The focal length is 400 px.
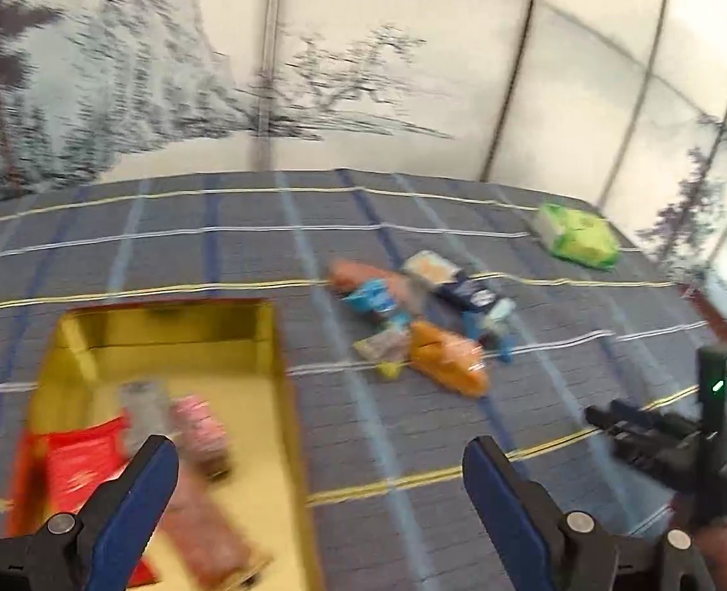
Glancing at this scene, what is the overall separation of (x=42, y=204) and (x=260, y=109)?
0.415 meters

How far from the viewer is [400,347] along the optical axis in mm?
328

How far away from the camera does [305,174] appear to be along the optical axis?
24.29 inches

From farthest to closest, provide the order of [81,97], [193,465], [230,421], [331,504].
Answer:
[81,97] > [230,421] > [331,504] > [193,465]

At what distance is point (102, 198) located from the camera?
1.575 feet

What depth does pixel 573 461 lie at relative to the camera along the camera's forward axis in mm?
292

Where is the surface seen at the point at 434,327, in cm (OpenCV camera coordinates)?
(6.4, 2.8, 35.4)

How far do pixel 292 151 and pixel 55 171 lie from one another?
0.465m

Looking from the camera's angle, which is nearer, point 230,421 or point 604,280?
point 230,421

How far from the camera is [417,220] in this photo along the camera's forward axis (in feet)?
1.834

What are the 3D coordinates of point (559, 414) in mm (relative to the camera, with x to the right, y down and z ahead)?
(188, 107, 331)

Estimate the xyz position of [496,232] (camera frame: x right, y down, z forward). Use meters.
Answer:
(0.207, -0.099, 0.585)

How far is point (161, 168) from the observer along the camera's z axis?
2.119ft

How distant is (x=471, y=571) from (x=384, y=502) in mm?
80

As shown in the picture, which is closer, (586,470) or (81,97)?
(586,470)

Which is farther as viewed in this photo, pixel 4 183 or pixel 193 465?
pixel 4 183

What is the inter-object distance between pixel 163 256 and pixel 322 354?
0.216 m

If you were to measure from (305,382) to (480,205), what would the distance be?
1.584 ft

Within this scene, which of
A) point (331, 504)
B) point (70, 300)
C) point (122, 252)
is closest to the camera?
point (331, 504)

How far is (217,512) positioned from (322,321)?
203mm

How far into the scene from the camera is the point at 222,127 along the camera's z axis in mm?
649

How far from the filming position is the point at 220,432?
8.82 inches

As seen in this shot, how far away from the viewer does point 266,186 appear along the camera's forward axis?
1.841 ft
